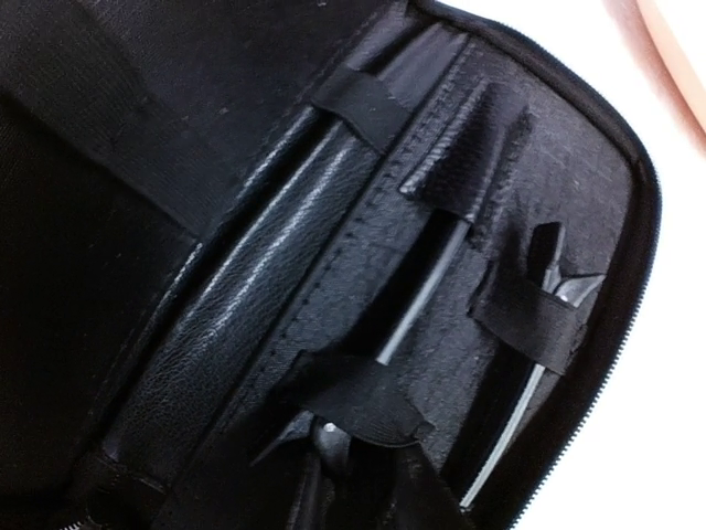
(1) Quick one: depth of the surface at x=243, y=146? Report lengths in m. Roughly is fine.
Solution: about 0.09 m
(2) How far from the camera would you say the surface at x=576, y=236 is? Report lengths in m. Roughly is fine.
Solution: about 0.11 m
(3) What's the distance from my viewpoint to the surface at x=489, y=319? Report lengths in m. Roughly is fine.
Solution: about 0.10 m
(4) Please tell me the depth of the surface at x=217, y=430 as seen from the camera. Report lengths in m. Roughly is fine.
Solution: about 0.09 m
